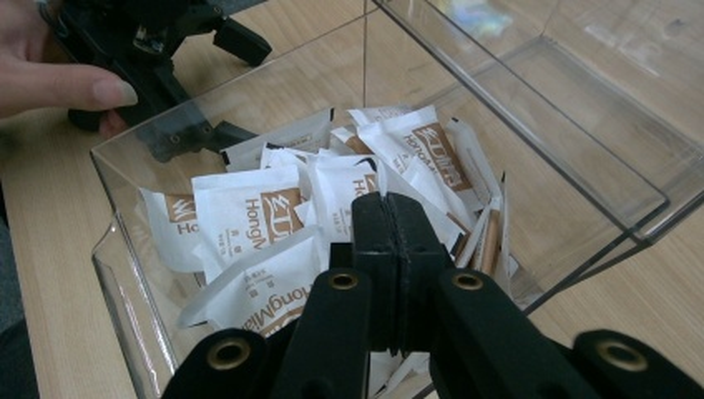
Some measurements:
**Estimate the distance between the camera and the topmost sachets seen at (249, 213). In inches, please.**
Looks like 6.6 inches.

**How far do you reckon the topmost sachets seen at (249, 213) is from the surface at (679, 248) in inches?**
It's about 10.1 inches.

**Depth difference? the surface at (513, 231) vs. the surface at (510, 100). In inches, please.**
Just about 3.1 inches.

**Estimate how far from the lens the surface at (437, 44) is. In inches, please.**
Around 6.7 inches.

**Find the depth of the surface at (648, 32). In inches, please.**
Estimated at 9.7 inches.

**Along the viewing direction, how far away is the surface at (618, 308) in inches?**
That's 8.1 inches.

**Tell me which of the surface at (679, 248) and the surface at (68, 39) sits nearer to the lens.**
I'd say the surface at (68, 39).

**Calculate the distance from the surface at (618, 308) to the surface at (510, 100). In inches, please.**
Close to 5.8 inches.

